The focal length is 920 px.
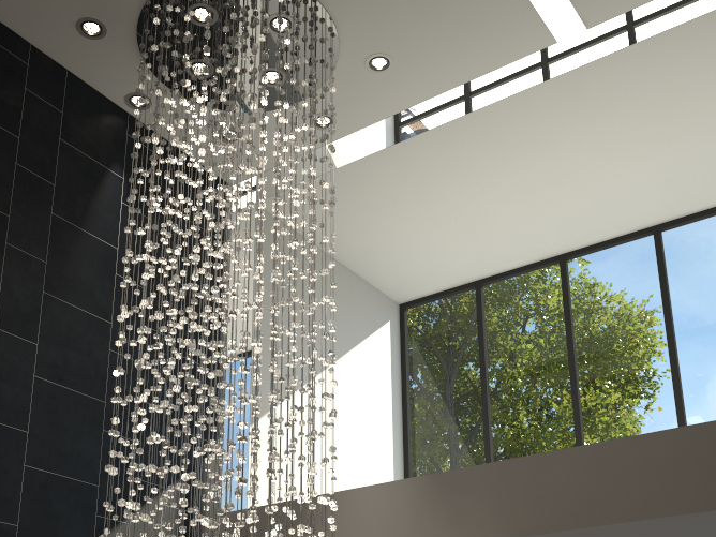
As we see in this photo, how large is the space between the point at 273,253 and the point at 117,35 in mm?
2179

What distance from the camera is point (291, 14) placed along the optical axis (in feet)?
20.1

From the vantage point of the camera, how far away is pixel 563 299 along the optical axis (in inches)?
338

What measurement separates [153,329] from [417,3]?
2717 millimetres

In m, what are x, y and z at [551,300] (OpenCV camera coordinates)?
(1.79, 0.31, 8.67)

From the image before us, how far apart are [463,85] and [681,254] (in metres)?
2.73

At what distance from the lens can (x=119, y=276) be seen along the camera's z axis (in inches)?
249

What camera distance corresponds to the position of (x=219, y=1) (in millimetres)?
6031

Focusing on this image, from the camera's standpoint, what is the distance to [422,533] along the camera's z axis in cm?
578

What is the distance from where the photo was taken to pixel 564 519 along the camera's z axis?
5.29 m

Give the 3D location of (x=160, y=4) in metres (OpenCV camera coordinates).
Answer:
(-1.22, -1.58, 6.04)

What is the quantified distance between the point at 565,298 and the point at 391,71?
3025 mm

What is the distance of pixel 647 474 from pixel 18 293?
151 inches

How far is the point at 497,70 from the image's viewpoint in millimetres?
6616

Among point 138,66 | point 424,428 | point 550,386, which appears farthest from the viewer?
point 424,428

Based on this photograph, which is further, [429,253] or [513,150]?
[429,253]

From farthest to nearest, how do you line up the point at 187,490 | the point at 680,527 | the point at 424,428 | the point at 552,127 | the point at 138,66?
1. the point at 424,428
2. the point at 552,127
3. the point at 138,66
4. the point at 680,527
5. the point at 187,490

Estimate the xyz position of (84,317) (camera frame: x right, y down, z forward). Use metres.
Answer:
(-1.76, 0.32, 5.93)

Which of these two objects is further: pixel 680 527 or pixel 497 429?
pixel 497 429

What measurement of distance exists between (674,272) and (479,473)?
130 inches

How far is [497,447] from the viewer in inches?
328

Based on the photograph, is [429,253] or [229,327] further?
[429,253]

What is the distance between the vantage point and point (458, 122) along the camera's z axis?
7.09 metres
